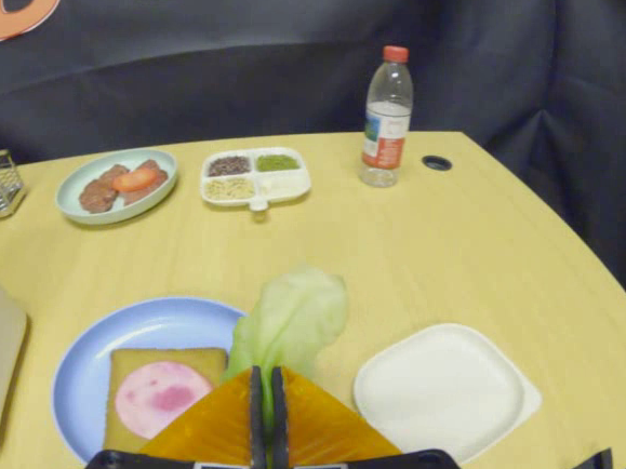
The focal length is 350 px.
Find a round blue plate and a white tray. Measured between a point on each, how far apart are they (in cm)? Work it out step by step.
Round blue plate: pixel (172, 322), depth ≈ 29.9 cm
White tray: pixel (283, 184), depth ≈ 50.7 cm
Offset across the image ≈ 19.9 cm
Depth offset = 50.7 - 29.9 = 20.8 cm
Total distance = √(offset across the image² + depth offset²) = √(19.9² + 20.8²) = 28.8 cm
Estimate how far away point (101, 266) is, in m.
0.38
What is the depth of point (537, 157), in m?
0.80
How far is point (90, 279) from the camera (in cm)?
36.3
